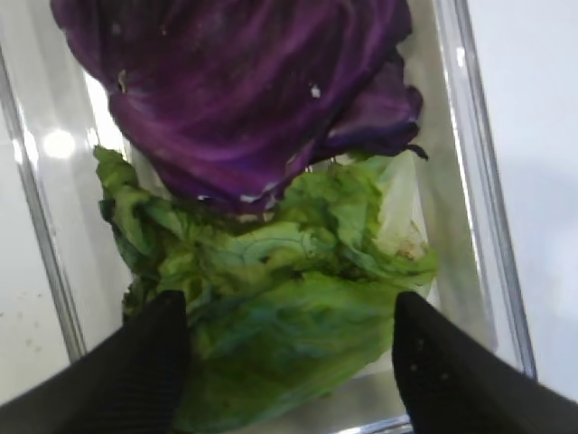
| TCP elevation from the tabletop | 6.4 centimeters |
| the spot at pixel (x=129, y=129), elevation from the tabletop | 3.6 centimeters |
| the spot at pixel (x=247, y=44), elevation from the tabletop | 4.6 centimeters |
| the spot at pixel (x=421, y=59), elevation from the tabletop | 2.5 centimeters |
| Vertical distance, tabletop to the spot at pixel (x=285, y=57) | 4.5 centimeters |
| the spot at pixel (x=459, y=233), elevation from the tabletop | 2.1 centimeters |
